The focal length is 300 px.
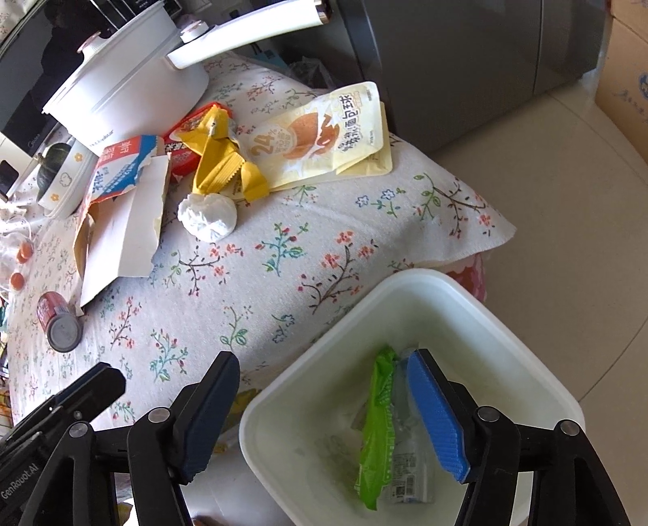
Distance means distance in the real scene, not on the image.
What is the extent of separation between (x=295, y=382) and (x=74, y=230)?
45.5 cm

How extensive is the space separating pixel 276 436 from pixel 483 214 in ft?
0.840

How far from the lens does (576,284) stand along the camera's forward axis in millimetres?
390

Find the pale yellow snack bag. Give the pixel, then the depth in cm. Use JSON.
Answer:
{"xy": [324, 133], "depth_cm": 23.2}

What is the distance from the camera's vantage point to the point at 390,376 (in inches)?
11.68

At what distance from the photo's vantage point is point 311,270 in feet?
0.646

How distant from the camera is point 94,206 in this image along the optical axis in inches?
11.73

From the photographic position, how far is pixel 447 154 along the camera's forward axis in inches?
21.40

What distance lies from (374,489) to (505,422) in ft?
0.828

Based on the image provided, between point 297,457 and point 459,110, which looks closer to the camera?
point 297,457

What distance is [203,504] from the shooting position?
0.448 metres

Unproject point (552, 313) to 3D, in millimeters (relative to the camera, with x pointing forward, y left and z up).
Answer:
(392, -371, -67)

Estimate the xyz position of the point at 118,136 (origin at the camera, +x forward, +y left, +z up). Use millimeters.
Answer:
(297, 271, 179)

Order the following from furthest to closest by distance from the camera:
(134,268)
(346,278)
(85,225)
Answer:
1. (85,225)
2. (134,268)
3. (346,278)

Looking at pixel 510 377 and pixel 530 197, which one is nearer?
pixel 510 377

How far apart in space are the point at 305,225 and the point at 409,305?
0.359 ft

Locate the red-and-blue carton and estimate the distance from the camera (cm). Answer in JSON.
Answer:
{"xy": [121, 165], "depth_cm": 25.9}

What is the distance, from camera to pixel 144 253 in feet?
0.786

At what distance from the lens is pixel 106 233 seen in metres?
0.268
